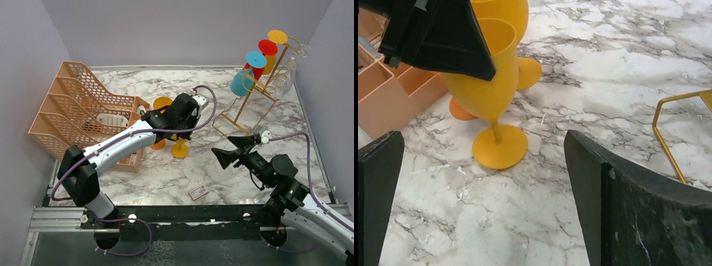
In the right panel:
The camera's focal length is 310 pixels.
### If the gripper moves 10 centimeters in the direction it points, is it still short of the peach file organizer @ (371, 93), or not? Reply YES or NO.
YES.

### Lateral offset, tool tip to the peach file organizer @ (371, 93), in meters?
0.169 meters left.

